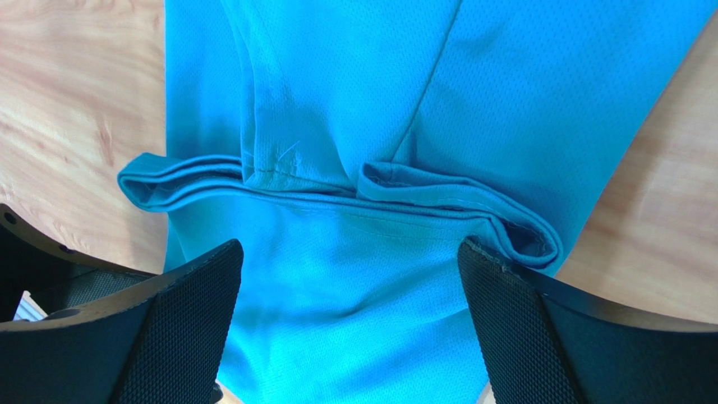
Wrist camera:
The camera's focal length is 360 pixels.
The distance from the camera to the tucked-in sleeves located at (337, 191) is 16.1 centimetres.
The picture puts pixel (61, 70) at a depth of 25.9 centimetres.
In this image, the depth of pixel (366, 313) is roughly 17.0 centimetres.
